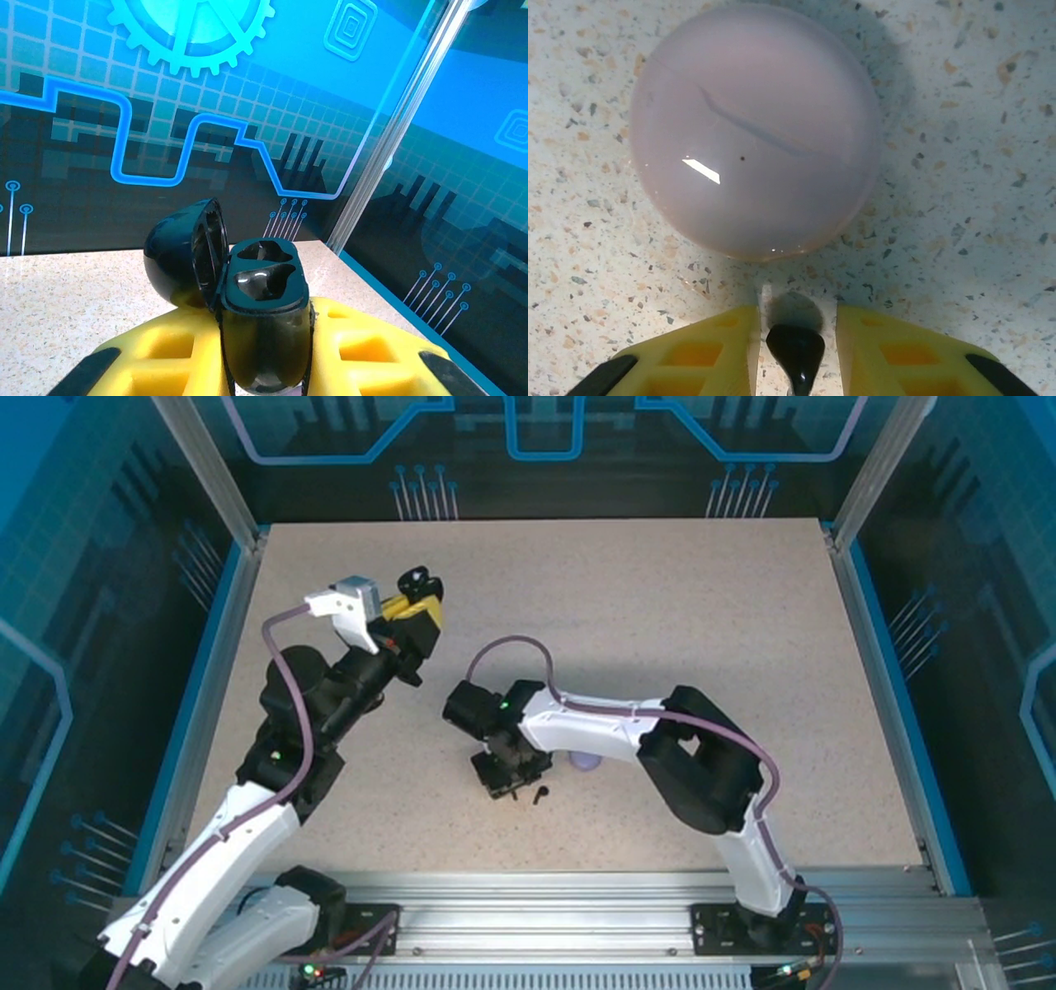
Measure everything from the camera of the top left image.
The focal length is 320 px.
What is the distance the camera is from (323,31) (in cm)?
62.5

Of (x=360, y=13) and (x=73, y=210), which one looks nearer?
(x=73, y=210)

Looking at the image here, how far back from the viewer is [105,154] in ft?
1.714

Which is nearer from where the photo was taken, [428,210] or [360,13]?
[360,13]

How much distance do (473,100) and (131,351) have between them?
87.8cm

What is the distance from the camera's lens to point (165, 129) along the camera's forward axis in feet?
1.825

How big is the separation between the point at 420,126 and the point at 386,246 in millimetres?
331

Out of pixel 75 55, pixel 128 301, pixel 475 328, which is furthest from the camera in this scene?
pixel 475 328

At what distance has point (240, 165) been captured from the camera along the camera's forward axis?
68.0 centimetres

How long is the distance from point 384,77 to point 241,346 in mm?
835

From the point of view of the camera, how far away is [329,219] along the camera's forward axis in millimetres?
951

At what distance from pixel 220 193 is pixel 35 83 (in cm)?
36.8

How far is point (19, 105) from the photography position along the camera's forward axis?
1.413 ft

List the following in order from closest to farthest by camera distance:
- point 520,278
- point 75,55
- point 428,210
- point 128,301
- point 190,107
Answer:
point 75,55 < point 128,301 < point 190,107 < point 520,278 < point 428,210

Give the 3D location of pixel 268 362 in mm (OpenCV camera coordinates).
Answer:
(1, 34, 65)

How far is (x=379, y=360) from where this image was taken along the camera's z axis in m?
0.065

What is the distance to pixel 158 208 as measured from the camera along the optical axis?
2.050ft

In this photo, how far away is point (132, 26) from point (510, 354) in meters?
0.916

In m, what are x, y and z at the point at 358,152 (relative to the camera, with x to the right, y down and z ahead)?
(0.255, -0.122, 0.866)

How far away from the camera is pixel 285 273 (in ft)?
0.272

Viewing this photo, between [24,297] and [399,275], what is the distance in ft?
2.651

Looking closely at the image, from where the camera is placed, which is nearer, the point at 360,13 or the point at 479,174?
the point at 360,13

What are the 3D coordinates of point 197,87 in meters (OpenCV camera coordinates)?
(-0.114, -0.189, 0.549)
